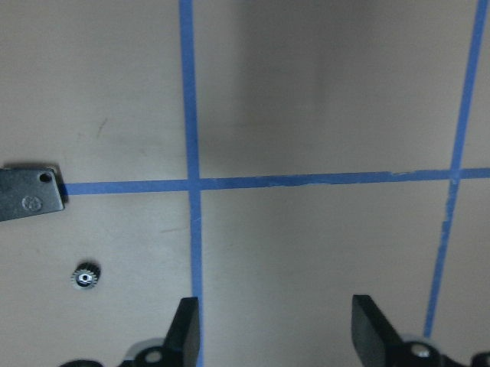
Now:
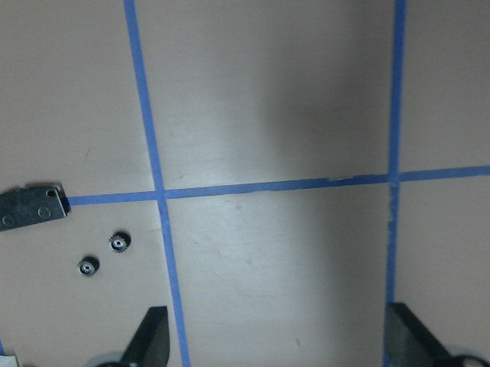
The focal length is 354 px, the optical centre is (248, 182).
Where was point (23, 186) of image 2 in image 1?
[2, 166]
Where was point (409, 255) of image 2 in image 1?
[458, 258]
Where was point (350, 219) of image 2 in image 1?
[406, 218]
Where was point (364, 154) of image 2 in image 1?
[429, 147]
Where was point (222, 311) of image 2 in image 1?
[252, 326]
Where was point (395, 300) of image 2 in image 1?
[437, 306]
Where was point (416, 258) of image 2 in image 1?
[464, 260]
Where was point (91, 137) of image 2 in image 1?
[109, 105]
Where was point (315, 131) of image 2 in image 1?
[383, 118]
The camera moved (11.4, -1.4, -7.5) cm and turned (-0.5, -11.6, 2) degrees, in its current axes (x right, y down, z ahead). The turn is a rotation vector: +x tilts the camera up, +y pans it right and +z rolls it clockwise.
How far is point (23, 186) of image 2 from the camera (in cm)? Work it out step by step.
Same point in image 1: (2, 166)
Lens distortion: small
Corrected for the turn = (2, 166) rotated by (0.5, 11.6, -2) degrees = (96, 171)
Shift in x = 96 - 23 = 73 px
Pixels from centre = 96 - 248 = -152 px
Depth = (focal length · move right - pixels from centre · move ahead) / shift = (354 · 11.4 - (-152) · (-7.5)) / 73 = (4035.6 - 1140) / 73 = 2895.6 / 73 = 39.7 cm
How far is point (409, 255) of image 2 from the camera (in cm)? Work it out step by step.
Same point in image 1: (458, 258)
Lens distortion: small
Corrected for the turn = (458, 258) rotated by (0.5, 11.6, -2) degrees = (572, 257)
Shift in x = 572 - 409 = 163 px
Pixels from centre = 572 - 248 = 324 px
Depth = (focal length · move right - pixels from centre · move ahead) / shift = (354 · 11.4 - 324 · (-7.5)) / 163 = (4035.6 - (-2430)) / 163 = 6465.6 / 163 = 39.7 cm
